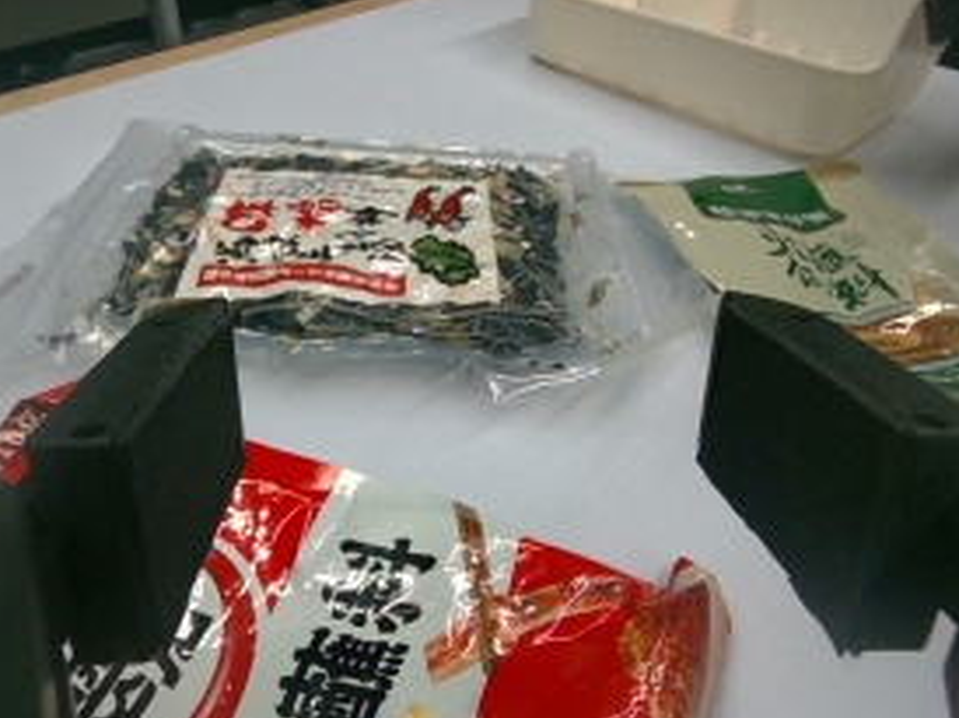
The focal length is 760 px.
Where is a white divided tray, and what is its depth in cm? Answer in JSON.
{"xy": [768, 12], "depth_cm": 49.9}
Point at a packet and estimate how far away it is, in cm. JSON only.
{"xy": [796, 236], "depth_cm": 33.2}
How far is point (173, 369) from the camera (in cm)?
8.7
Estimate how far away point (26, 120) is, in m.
0.410
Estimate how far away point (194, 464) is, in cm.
8.9
